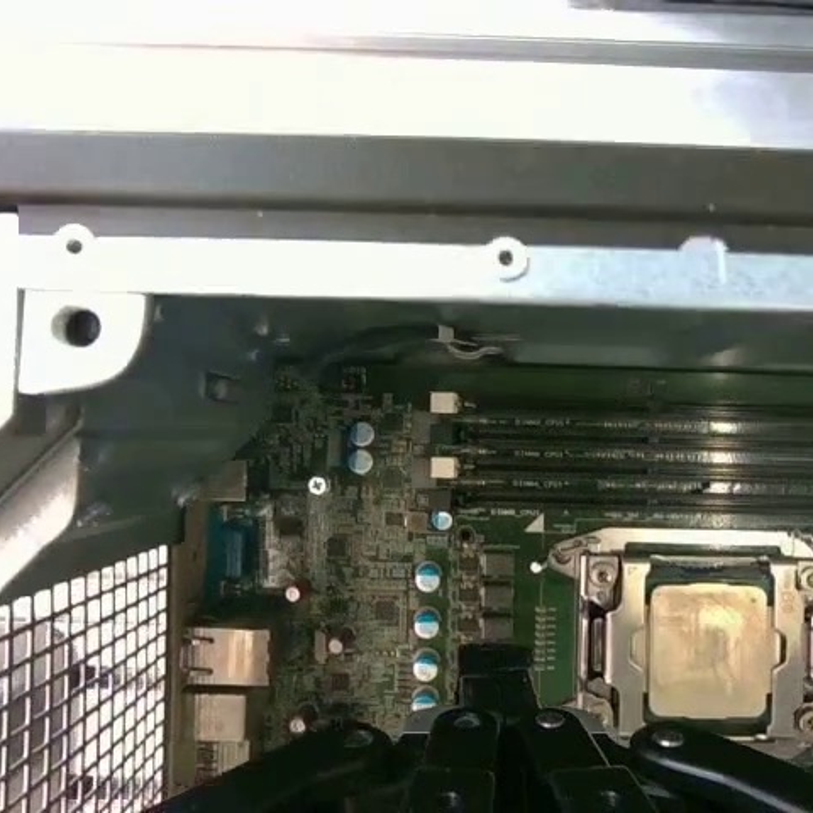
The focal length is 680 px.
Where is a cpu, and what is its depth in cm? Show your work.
Location: (718, 651)
Edge pixels: (710, 583), (710, 718)
Span in the image = 718 - 583 = 135 px
Actual span ~ 4.4 cm
Depth = focal length * actual span / span in the image = 680 * 4.4 / 135 = 22.2 cm
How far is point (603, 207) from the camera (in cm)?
7.6
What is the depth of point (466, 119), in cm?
7.6
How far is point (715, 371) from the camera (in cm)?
22.2
